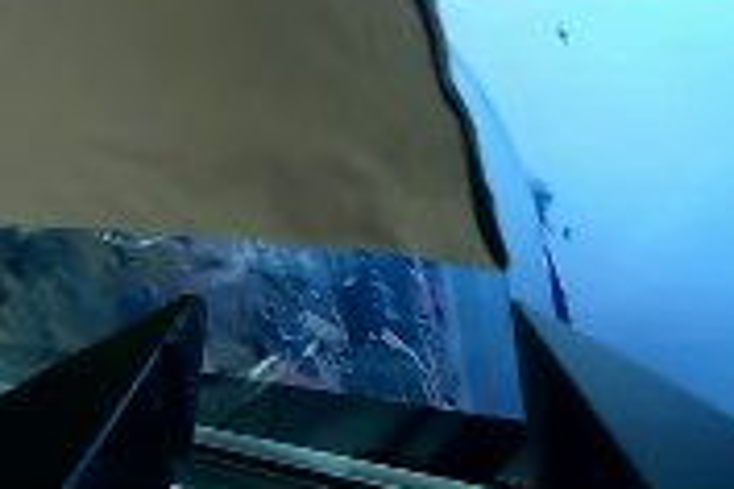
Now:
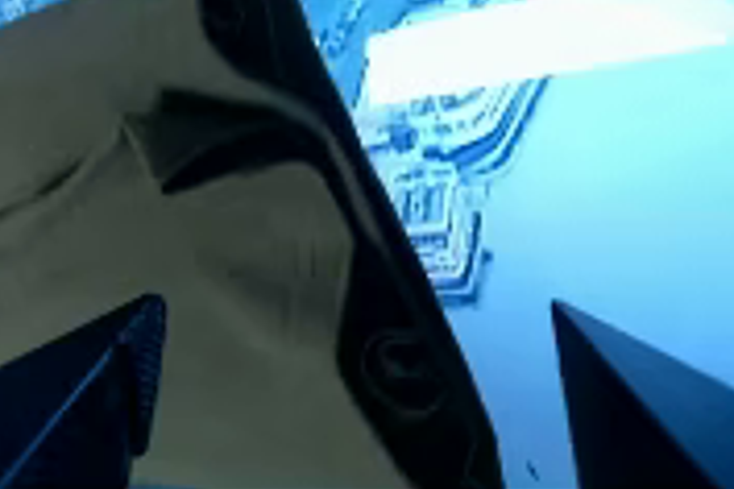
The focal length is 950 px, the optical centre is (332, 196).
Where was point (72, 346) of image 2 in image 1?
on the gripper
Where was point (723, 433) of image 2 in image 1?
on the gripper
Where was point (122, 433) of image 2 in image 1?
on the gripper
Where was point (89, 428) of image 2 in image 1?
on the gripper
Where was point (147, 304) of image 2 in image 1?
on the gripper
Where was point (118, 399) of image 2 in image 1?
on the gripper
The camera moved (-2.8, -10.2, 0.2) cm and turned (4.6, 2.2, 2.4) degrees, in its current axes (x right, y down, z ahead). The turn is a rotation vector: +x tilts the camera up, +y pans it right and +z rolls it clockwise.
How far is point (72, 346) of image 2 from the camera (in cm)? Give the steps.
In image 1: it moves with the camera, so can't triangulate
Depth ≈ 14.0 cm
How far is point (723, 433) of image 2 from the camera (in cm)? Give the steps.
In image 1: it moves with the camera, so can't triangulate
Depth ≈ 11.2 cm
